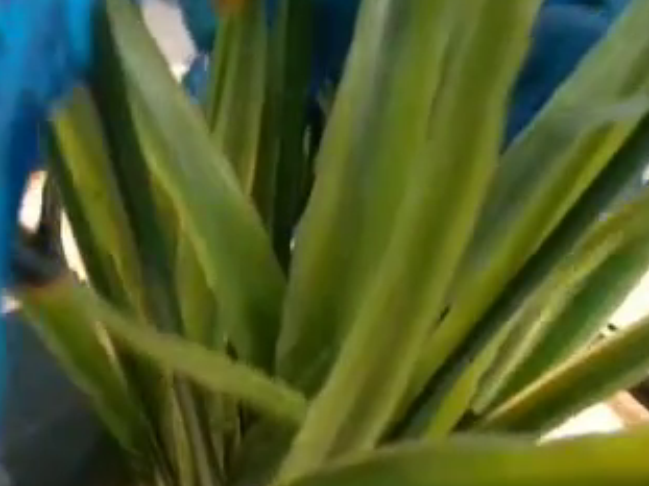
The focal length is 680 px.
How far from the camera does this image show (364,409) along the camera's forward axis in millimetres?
85

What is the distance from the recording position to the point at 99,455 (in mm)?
74

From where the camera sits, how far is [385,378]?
0.08 meters

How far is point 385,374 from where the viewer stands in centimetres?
8.3

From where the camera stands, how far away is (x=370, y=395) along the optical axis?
0.08m

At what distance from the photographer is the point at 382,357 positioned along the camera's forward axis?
0.08 m

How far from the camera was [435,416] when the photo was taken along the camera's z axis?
0.09 meters

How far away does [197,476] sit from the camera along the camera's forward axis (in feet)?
0.32
